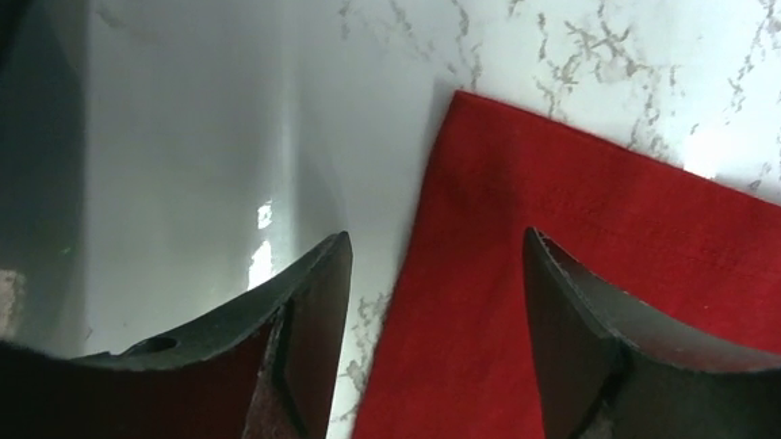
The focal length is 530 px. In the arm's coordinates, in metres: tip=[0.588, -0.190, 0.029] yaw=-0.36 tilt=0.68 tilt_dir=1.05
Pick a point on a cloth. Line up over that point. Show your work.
Cloth: pixel (760, 274)
Going straight down, the gripper lands at: (431, 236)
Gap right in the picture ≈ 0.106 m
Gap up in the picture ≈ -0.017 m
Picture right, in the arm's axes = (cos(yaw), sin(yaw)) = (cos(-0.36), sin(-0.36)) = (0.936, -0.352)
Picture up, in the arm's axes = (-sin(yaw), cos(yaw)) = (0.352, 0.936)
Move = gap right × picture right + gap up × picture up = 0.106 × (0.936, -0.352) + (-0.017) × (0.352, 0.936) = (0.093, -0.053) m
Target = tip + move = (0.588, -0.190) + (0.093, -0.053) = (0.681, -0.243) m
Distance to move = √(0.093² + (-0.053)²) = 0.107 m
Lined up already (within 0.02 m)? 0.107 ≥ 0.02, so no
